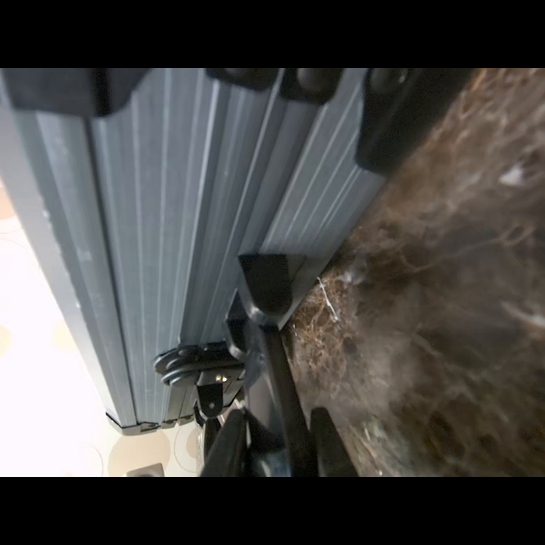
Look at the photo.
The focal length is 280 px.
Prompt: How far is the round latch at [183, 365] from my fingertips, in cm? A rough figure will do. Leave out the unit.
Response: 5

